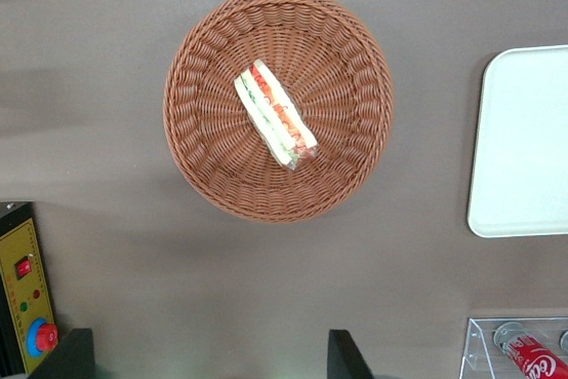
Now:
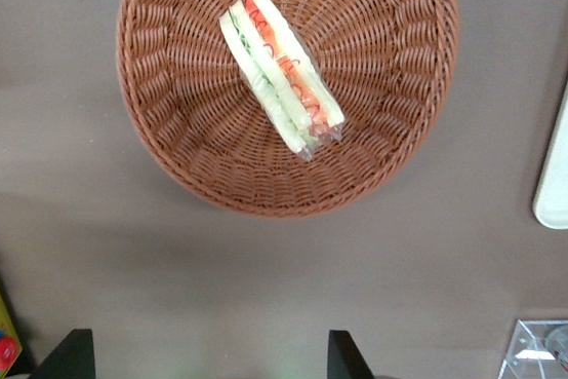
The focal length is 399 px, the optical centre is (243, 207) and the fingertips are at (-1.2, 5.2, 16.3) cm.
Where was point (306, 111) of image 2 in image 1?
[292, 138]
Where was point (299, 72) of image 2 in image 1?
[287, 113]
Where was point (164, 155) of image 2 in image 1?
[191, 173]
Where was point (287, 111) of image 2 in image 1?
[279, 138]
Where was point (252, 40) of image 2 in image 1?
[256, 94]
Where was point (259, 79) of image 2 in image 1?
[261, 118]
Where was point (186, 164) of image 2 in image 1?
[206, 181]
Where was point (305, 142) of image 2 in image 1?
[291, 158]
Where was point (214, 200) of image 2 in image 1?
[226, 208]
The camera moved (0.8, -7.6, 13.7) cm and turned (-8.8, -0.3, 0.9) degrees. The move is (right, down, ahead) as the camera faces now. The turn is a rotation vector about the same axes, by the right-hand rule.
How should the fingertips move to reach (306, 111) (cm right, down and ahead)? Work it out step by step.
Match in image 1: (292, 138)
Lens distortion: small
Without the rotation = (292, 138) rotated by (8.8, 0.3, -0.9) degrees = (294, 72)
Parallax in y = 72 - 111 = -39 px
Pixels from centre = 72 - 207 = -135 px
Depth = (focal length * move down - pixels from centre * move ahead) / parallax = (399 * (-7.6) - (-135) * 13.7) / (-39) = (-3032.4 - (-1849.5)) / (-39) = -1182.9 / (-39) = 30.3 cm
Right of the camera = (x - centre x) * depth / focal length = (306 - 243) * 30.3 / 399 = 4.8 cm
Down from the camera = (y - centre y) * depth / focal length = (111 - 207) * 30.3 / 399 = -7.3 cm
From the fingertips = (right, down, depth) - fingertips = (4.8, -7.3, 30.3) - (-1.2, 5.2, 16.3) = (6.0, -12.5, 14.0) cm
Is that point where the fingertips would close? no
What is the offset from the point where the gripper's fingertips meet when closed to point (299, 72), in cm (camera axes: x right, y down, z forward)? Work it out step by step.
Match in image 1: (287, 113)
Lens distortion: small
Without the rotation = (287, 113) rotated by (8.8, 0.3, -0.9) degrees = (289, 45)
Parallax in y = 45 - 72 = -27 px
Pixels from centre = 45 - 207 = -162 px
Depth = (focal length * move down - pixels from centre * move ahead) / parallax = (399 * (-7.6) - (-162) * 13.7) / (-27) = (-3032.4 - (-2219.4)) / (-27) = -813 / (-27) = 30.1 cm
Right of the camera = (x - centre x) * depth / focal length = (299 - 243) * 30.1 / 399 = 4.2 cm
Down from the camera = (y - centre y) * depth / focal length = (72 - 207) * 30.1 / 399 = -10.2 cm
From the fingertips = (right, down, depth) - fingertips = (4.2, -10.2, 30.1) - (-1.2, 5.2, 16.3) = (5.4, -15.4, 13.8) cm
Is that point where the fingertips would close? no
